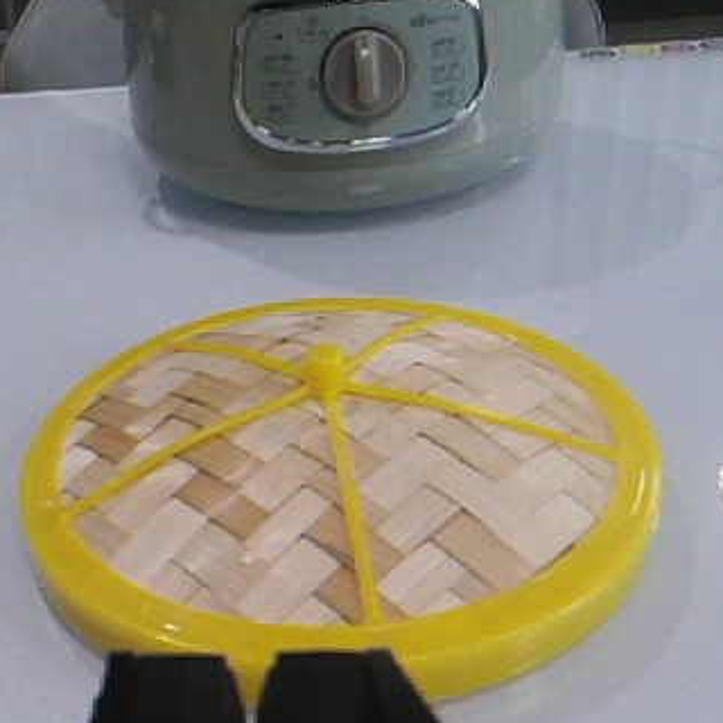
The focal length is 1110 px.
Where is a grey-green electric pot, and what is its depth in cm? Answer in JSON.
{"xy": [324, 64], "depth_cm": 52.3}
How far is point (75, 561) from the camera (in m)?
0.347
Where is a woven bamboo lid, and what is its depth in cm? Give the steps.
Location: (419, 482)
Endpoints: (23, 499), (658, 499)
Size in pixels = 658 - 23 = 635 px
True size ~ 20.7 cm
Depth = focal length * true size / size in pixels = 1110 * 20.7 / 635 = 36.2 cm
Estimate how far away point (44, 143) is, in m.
0.750
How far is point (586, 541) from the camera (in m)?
0.334
